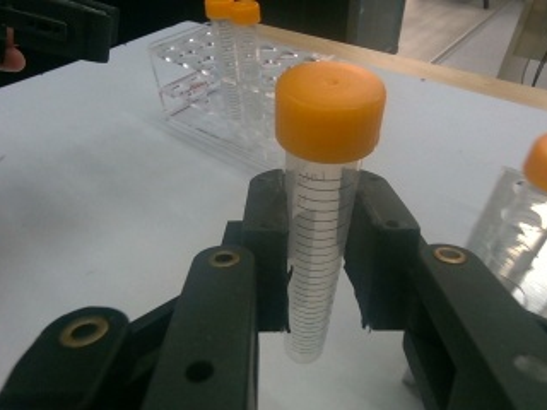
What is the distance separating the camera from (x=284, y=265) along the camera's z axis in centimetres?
7.9

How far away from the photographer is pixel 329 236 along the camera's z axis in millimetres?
81

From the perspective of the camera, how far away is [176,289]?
232 millimetres

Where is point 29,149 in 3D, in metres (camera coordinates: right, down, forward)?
(-0.226, -0.052, 0.352)

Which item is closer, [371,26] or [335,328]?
[335,328]

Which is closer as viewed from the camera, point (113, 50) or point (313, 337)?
point (313, 337)

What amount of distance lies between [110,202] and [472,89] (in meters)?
0.429

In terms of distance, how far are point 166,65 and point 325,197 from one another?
478 millimetres

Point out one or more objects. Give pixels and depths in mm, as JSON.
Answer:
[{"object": "orange cap", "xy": [330, 113], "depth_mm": 57}]

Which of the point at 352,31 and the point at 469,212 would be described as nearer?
the point at 469,212

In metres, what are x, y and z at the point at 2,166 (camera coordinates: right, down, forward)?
(-0.238, -0.034, 0.334)

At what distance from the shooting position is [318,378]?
0.617 ft

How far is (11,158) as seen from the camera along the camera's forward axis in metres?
0.344

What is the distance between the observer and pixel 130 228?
0.896 feet

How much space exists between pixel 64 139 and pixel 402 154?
0.318 m

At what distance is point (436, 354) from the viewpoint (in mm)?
70

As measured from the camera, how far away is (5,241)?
268 mm

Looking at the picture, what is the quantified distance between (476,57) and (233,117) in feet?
7.757
